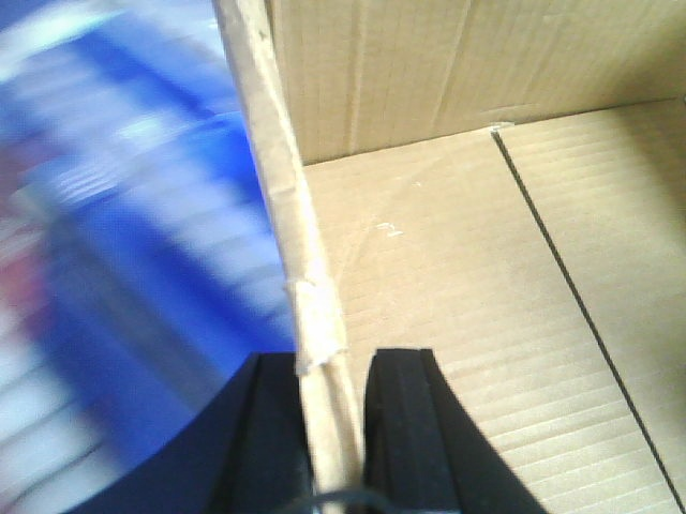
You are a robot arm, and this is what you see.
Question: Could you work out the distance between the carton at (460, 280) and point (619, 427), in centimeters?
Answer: around 10.4cm

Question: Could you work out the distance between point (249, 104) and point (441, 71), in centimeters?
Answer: around 18.8cm

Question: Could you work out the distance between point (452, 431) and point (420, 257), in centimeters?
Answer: around 22.3cm

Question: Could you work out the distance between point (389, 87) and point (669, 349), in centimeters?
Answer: around 20.2cm

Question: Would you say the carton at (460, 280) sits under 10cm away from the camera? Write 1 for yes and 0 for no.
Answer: 0

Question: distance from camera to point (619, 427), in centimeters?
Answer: around 26.4cm

